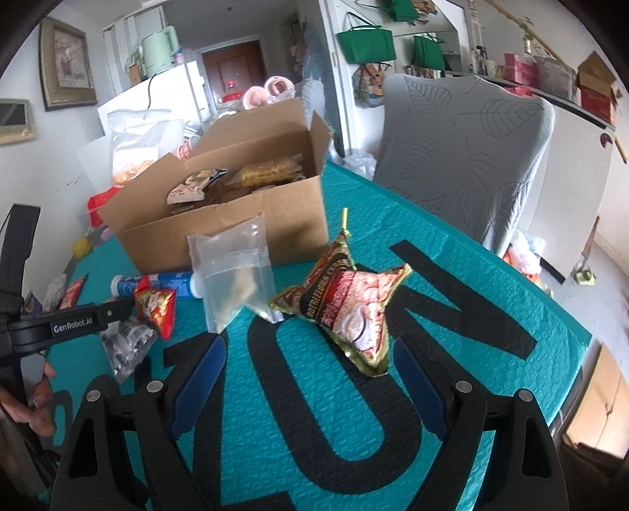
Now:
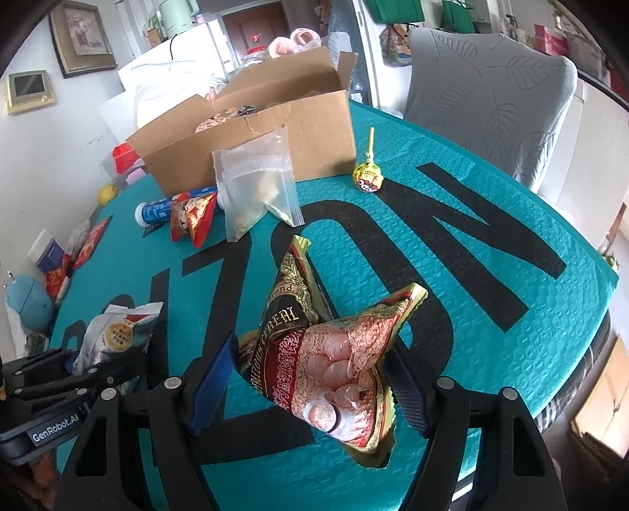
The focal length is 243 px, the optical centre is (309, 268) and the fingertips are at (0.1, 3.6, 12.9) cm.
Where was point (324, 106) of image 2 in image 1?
[297, 195]
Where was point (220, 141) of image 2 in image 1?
[193, 228]
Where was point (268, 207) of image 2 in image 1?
[246, 304]
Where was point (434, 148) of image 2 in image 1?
[408, 220]
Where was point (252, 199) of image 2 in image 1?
[230, 296]
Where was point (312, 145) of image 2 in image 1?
[285, 233]
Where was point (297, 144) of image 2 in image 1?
[272, 232]
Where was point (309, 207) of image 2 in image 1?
[284, 300]
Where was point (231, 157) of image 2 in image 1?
[208, 249]
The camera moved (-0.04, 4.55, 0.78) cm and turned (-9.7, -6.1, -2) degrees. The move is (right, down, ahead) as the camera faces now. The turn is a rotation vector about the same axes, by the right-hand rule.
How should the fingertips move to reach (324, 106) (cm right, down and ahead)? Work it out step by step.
In image 1: (297, 195)
Lens distortion: too large to triangulate
Estimated depth ~ 17.3 cm
Right of the camera ~ 1.3 cm
Down from the camera ~ -13.8 cm
Offset = (right, down, depth) - fingertips = (1.3, -13.8, 17.3) - (0.1, 3.6, 12.9) = (1.2, -17.4, 4.4) cm
Between the fingers? no
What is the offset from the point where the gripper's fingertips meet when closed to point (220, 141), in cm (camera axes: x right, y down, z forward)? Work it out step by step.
In image 1: (193, 228)
Lens distortion: too large to triangulate
Estimated depth ~ 19.5 cm
Right of the camera ~ -8.4 cm
Down from the camera ~ -12.0 cm
Offset = (right, down, depth) - fingertips = (-8.4, -12.0, 19.5) - (0.1, 3.6, 12.9) = (-8.5, -15.6, 6.6) cm
Between the fingers? no
